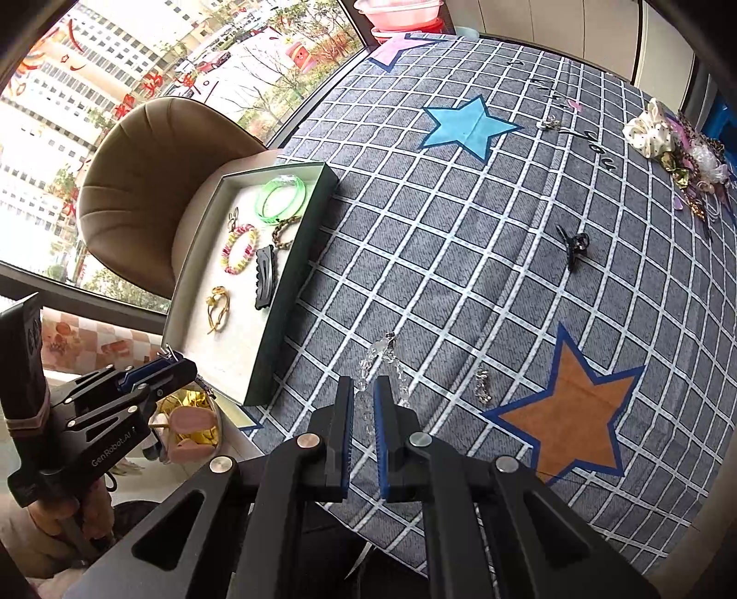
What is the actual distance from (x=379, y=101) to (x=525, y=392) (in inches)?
16.69

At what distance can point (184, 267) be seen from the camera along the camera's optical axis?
0.37 metres

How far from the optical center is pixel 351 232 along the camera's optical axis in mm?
302

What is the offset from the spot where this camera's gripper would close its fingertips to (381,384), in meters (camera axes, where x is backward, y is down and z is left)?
(0.014, -0.007, -0.007)

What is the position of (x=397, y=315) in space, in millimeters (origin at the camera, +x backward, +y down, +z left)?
(-262, 1, -34)

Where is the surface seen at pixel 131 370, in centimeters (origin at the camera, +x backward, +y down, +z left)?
(-16.4, 4.3, 17.8)

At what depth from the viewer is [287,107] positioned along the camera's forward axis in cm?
100.7

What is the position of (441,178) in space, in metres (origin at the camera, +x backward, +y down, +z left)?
(-0.273, -0.148, -0.087)

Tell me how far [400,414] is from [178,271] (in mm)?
791

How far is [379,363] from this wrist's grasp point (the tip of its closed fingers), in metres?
0.13

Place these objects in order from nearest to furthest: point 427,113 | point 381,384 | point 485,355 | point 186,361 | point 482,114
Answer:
point 381,384, point 186,361, point 485,355, point 482,114, point 427,113

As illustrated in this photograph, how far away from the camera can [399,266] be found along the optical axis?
10.63 inches

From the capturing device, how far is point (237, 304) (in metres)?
0.34

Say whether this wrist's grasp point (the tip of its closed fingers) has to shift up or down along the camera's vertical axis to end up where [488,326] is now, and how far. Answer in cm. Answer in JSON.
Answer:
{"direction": "up", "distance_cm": 2.6}

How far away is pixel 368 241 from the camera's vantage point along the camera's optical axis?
0.29 m

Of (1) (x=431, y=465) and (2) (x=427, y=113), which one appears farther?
(2) (x=427, y=113)

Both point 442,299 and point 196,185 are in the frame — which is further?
point 196,185

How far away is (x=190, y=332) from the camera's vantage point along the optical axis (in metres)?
0.38

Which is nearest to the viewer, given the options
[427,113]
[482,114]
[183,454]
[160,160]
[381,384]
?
[381,384]

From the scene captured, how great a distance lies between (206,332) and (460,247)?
34.3cm

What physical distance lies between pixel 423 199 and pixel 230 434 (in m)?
1.16

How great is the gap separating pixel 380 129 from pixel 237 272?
0.27 metres

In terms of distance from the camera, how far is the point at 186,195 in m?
0.71

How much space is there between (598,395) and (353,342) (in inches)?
9.38

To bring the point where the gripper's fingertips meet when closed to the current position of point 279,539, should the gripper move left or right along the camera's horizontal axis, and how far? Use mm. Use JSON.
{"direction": "left", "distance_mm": 17}

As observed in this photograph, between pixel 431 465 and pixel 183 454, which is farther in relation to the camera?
pixel 183 454

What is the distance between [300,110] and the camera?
1.02 meters
